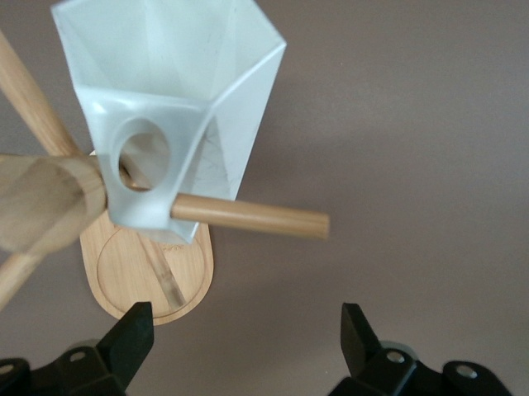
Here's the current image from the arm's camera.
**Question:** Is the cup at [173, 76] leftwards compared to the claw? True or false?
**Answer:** True.

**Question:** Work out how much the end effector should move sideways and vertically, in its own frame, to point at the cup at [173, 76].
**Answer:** Left by 3.8 cm, then up by 12.7 cm.

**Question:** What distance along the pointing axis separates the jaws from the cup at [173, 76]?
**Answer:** 1.4 cm.

